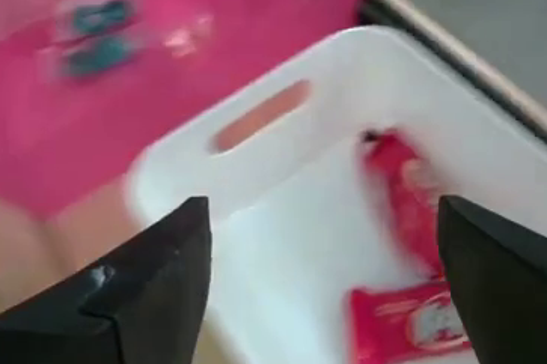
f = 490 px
Prompt: Should a hand pushing the red candy at pixel 406,322 toward the gripper rest on its right side, camera's view?
Response: Yes

Prompt: If this photo were placed immediately to the left of another photo, would the red candy at pixel 406,322 be closer to the join than to this photo's outer edge?
Response: Yes

